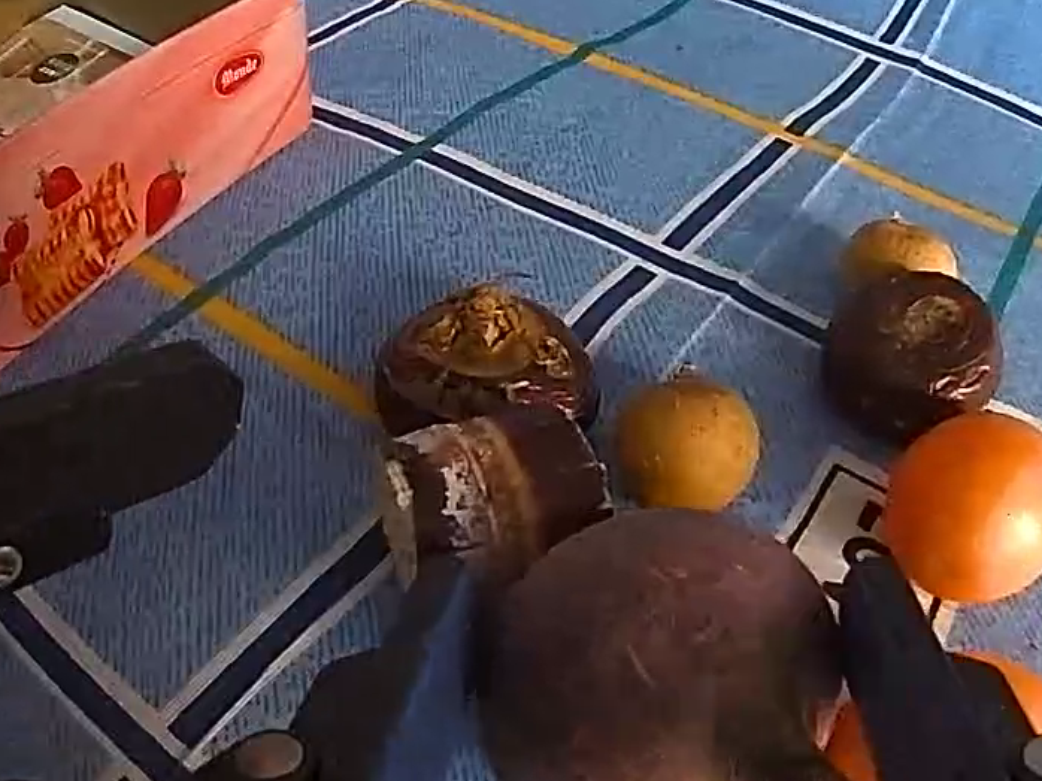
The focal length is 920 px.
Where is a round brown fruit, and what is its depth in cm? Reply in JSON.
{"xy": [688, 435], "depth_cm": 15.7}
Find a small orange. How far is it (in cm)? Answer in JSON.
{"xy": [980, 502], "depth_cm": 14.8}
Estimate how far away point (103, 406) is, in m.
0.08
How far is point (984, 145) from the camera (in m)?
0.29
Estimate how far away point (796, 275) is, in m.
0.23
